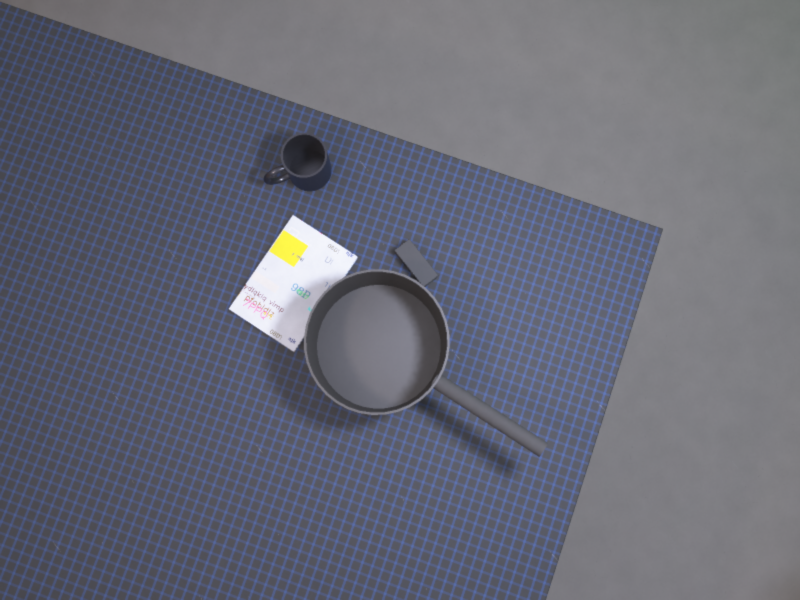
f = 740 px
camera to point (337,327) distance pls
[meters] Use a full sentence. -> The camera sees point (337,327) at a depth of 1.13 m.
What is the true 3D distance from point (292,342) to the book @ (291,282)? [meters] Use a full sentence. -> Going straight from point (292,342) to the book @ (291,282) covers 0.09 m.
What's the length of the vector from the mug @ (303,162) to the box @ (416,263)? [meters] Use a full sentence. -> The real-world distance between the mug @ (303,162) and the box @ (416,263) is approximately 0.24 m.
I want to know how far the box @ (416,263) is from the camera. [meters] Use a full sentence. -> From where the picture was taken, the box @ (416,263) is about 1.12 m away.
what depth is the book @ (291,282) at
[meters] Use a full sentence. -> From the lens, the book @ (291,282) is about 1.13 m away.
Estimate how far from the lens the pot @ (389,350) is. [meters] Use a full sentence. -> From where the picture was taken, the pot @ (389,350) is about 1.12 m away.
I'd like the distance from the camera to the mug @ (303,162). [meters] Use a full sentence. -> From the lens, the mug @ (303,162) is about 1.16 m away.
How far off is point (529,335) from the pot @ (389,350)? [meters] Use a full sentence. -> distance from the pot @ (389,350) to point (529,335) is roughly 0.22 m
